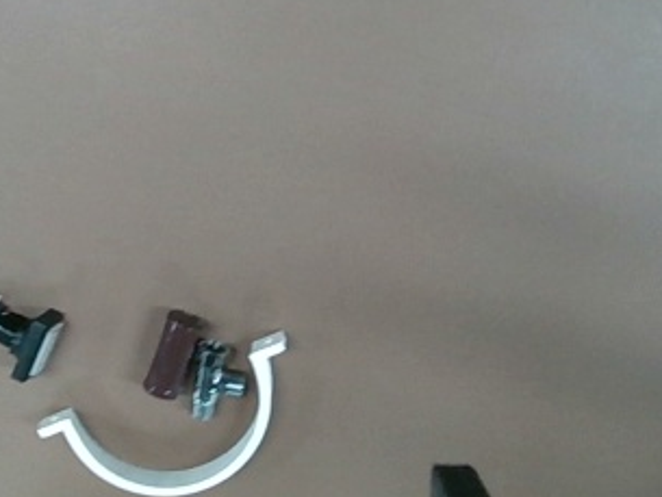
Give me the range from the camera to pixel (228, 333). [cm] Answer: about 63.6 cm
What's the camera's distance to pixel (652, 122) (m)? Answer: about 0.620 m
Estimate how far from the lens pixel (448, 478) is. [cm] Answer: about 15.3 cm
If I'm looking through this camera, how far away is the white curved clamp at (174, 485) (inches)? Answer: about 25.7 in
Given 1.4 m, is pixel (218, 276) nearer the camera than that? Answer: yes
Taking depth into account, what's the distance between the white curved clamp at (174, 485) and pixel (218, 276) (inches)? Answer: about 6.6 in
